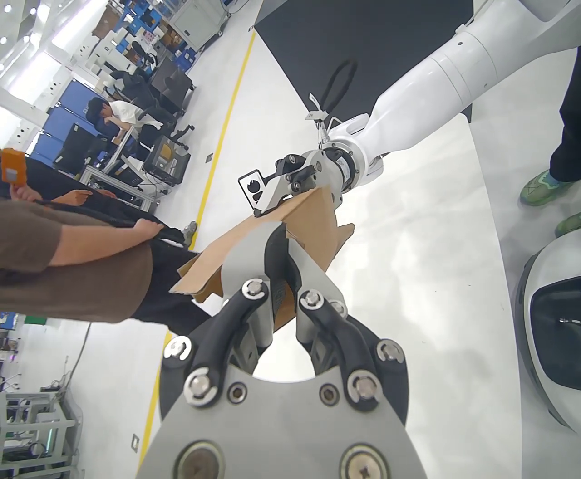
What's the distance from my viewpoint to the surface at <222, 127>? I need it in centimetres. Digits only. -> 268.2
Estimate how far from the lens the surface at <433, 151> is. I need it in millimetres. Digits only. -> 478
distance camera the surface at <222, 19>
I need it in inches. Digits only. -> 179.6
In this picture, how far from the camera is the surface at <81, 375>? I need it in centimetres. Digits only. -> 273.9
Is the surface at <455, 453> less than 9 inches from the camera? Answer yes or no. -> no
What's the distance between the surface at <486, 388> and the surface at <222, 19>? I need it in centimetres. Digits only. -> 697.7
